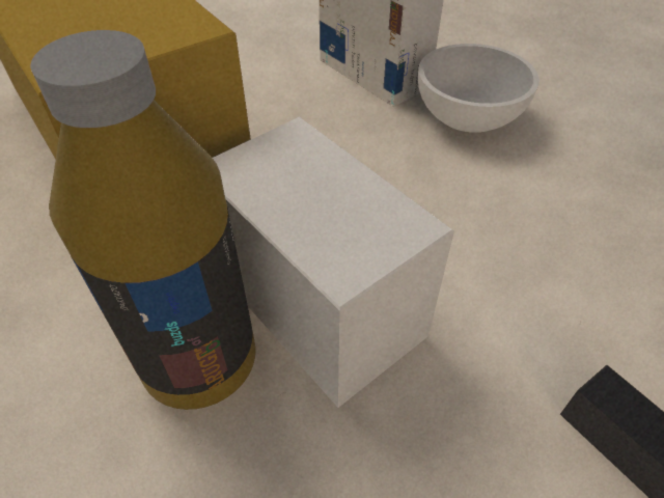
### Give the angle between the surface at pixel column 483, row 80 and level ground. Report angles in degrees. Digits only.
53

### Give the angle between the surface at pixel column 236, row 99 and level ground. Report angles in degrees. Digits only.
90

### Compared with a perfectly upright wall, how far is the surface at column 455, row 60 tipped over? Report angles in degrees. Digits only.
14

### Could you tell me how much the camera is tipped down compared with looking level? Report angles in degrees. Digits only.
48

